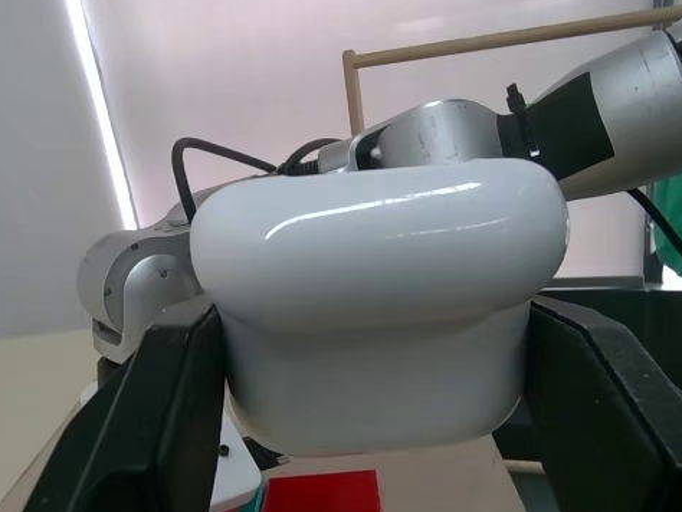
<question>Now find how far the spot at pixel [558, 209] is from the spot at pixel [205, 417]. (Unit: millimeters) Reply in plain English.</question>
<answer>In the real scene, the spot at pixel [205, 417] and the spot at pixel [558, 209] are separated by 58mm, point to point.</answer>
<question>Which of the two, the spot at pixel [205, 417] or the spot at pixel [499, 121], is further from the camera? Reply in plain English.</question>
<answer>For the spot at pixel [205, 417] versus the spot at pixel [499, 121], the deeper object is the spot at pixel [499, 121].</answer>
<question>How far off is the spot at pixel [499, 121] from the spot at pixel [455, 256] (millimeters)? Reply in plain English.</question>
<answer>From the spot at pixel [455, 256] to the spot at pixel [499, 121] it is 241mm.</answer>
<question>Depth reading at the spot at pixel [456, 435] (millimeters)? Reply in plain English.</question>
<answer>From where the picture was taken, the spot at pixel [456, 435] is about 94mm away.</answer>
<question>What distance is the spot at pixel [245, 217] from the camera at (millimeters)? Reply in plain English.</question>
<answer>The spot at pixel [245, 217] lies at roughly 78mm from the camera.</answer>
